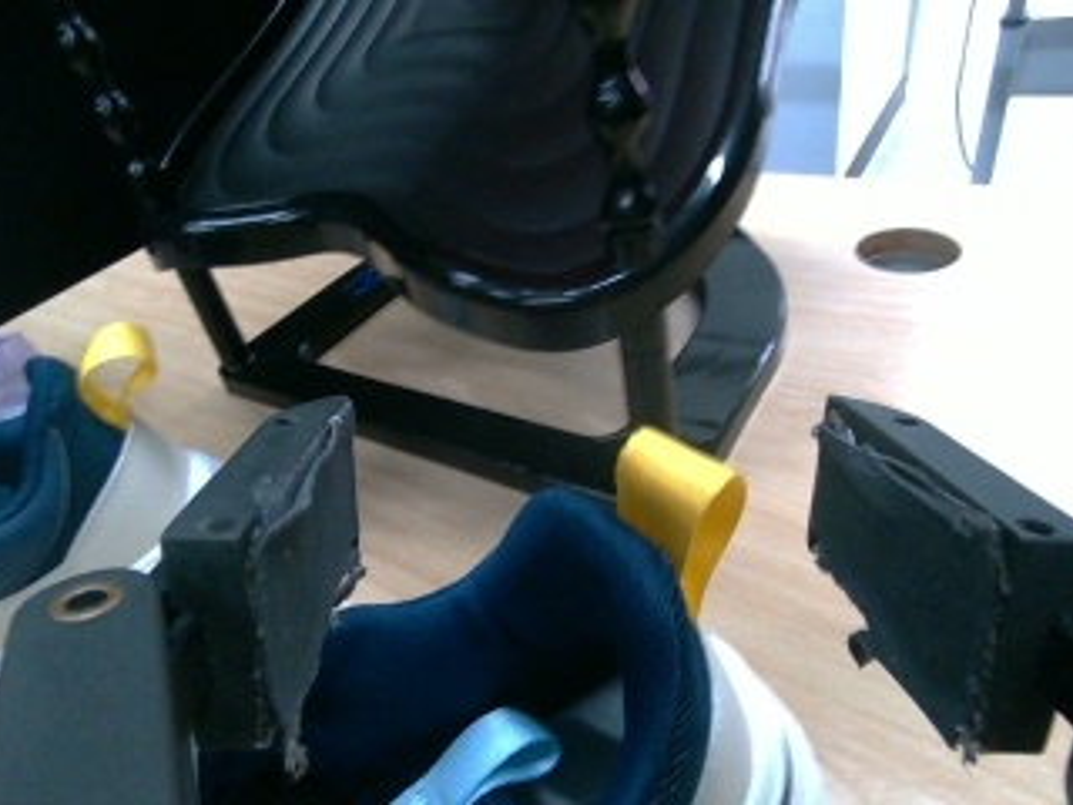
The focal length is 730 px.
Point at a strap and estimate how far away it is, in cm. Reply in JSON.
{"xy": [679, 491], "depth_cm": 12.7}
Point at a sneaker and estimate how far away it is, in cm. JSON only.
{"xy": [51, 498], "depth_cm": 21.9}
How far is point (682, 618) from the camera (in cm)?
12.4
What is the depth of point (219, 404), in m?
0.388
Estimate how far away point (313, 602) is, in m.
0.081
